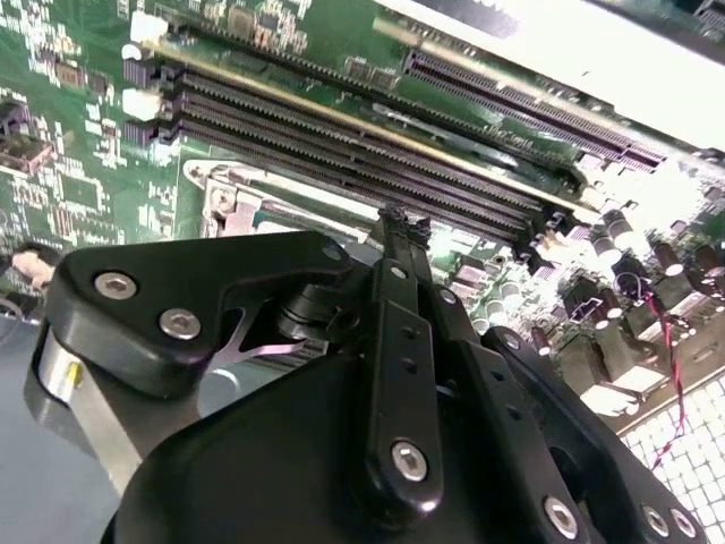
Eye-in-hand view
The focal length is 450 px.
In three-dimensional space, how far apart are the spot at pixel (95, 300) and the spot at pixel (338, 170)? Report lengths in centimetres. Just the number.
10.7
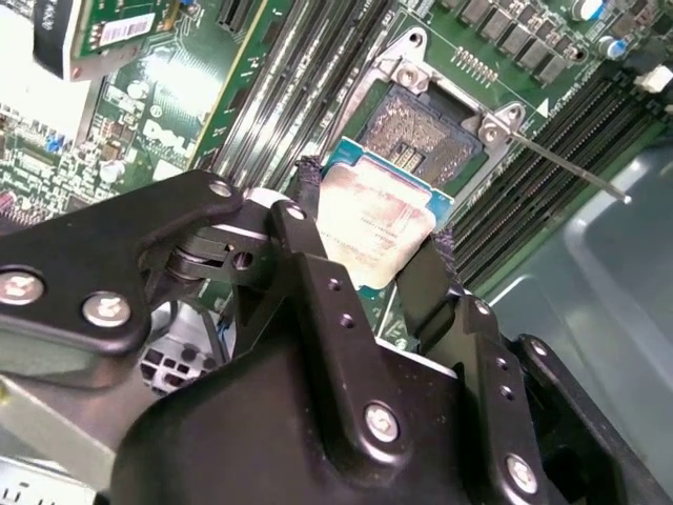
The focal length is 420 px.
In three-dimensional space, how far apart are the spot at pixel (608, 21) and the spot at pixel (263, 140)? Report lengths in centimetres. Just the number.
15.1
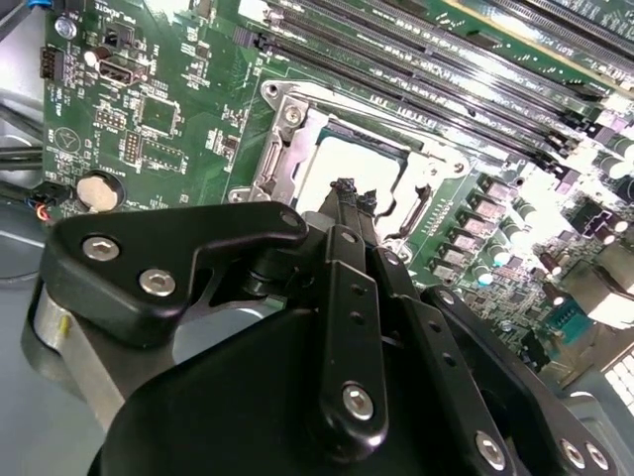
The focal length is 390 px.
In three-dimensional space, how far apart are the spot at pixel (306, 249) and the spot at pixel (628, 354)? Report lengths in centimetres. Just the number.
19.0
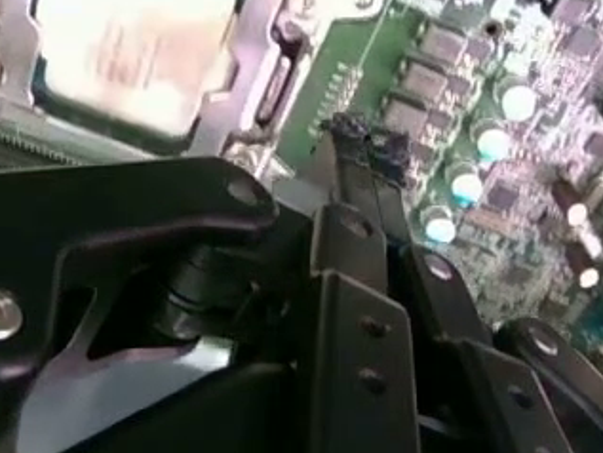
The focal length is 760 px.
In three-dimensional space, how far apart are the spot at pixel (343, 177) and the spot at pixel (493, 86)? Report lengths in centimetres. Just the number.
7.1
